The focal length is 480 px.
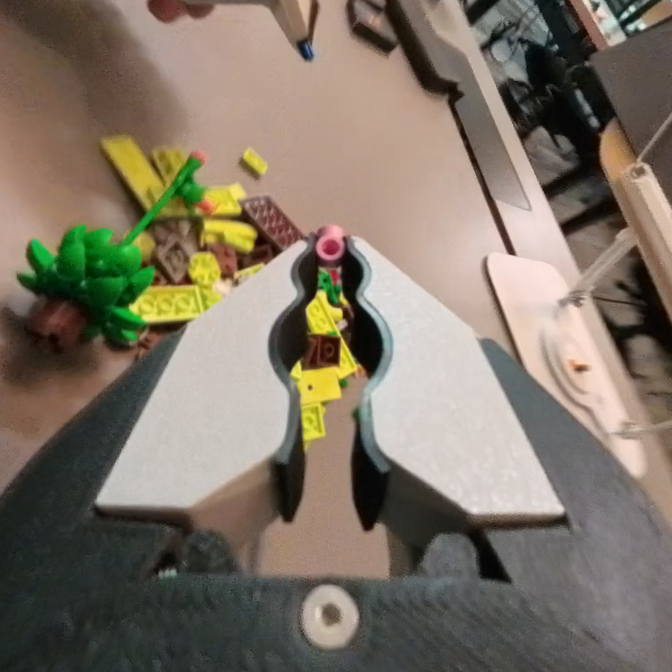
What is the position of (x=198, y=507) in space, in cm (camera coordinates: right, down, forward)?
(-1.8, 2.2, 6.7)

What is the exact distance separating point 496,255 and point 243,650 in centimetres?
44.6

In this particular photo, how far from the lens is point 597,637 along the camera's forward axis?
54 millimetres

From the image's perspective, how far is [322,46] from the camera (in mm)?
394

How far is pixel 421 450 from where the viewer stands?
74 mm

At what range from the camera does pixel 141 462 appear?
72 mm

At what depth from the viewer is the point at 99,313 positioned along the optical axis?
0.564 feet

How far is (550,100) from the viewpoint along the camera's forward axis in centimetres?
168.0

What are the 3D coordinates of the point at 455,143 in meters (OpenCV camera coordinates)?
(0.128, -0.209, 0.498)

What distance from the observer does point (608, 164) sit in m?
0.38

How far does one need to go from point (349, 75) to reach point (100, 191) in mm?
279

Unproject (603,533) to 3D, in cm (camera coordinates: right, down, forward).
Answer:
(3.4, 2.5, 6.5)

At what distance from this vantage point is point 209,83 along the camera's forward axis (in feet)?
0.95

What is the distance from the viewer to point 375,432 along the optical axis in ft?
0.25
